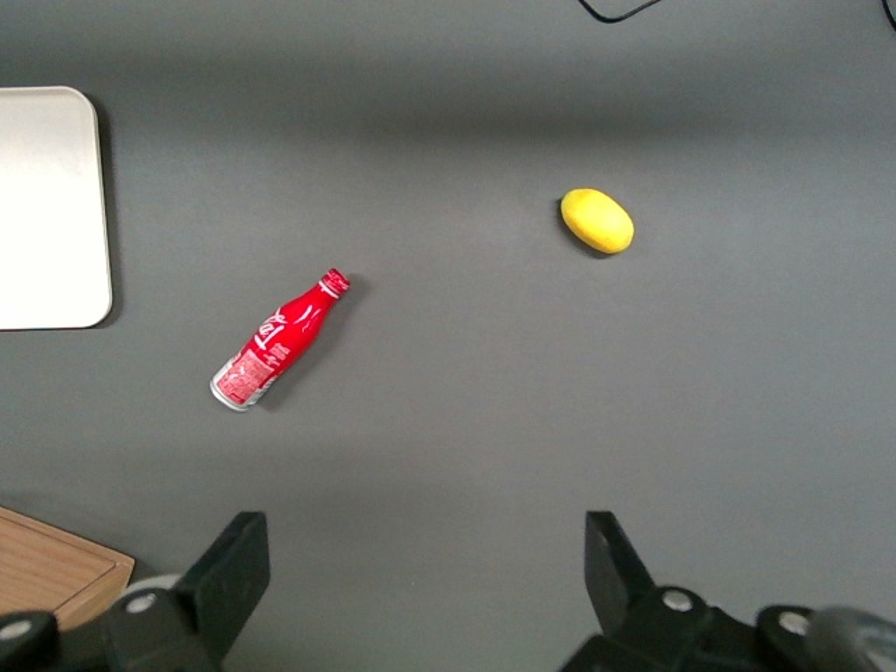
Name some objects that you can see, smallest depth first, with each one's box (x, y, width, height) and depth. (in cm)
- yellow lemon: [560, 188, 74, 65]; 53.5 cm
- red soda bottle: [210, 269, 140, 143]; 54.3 cm

